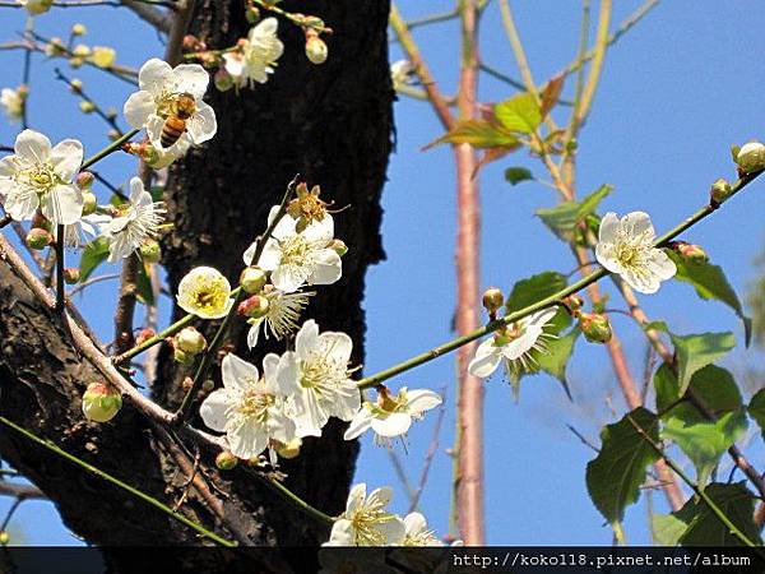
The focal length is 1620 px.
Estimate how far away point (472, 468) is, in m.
0.584
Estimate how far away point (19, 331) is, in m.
0.430
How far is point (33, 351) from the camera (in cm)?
42.9
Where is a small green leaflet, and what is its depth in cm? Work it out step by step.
Location: (622, 463)
Endpoints: (603, 515), (643, 408)
Size in pixels = sqrt((643 - 603)^2 + (515 - 408)^2) = 114 px
Actual size ≈ 3.2 cm
Distance = focal length * actual size / size in pixels = 1620 * 3.2 / 114 = 45.5 cm
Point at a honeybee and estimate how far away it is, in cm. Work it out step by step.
Location: (177, 119)
Endpoints: (163, 147), (189, 93)
Size in pixels = sqrt((189 - 163)^2 + (147 - 93)^2) = 60 px
Actual size ≈ 1.4 cm
Distance = focal length * actual size / size in pixels = 1620 * 1.4 / 60 = 37.8 cm
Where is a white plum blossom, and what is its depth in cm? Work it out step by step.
Location: (320, 378)
Endpoints: (314, 320), (320, 435)
Size in pixels = sqrt((320 - 314)^2 + (435 - 320)^2) = 115 px
Actual size ≈ 2.5 cm
Distance = focal length * actual size / size in pixels = 1620 * 2.5 / 115 = 35.2 cm
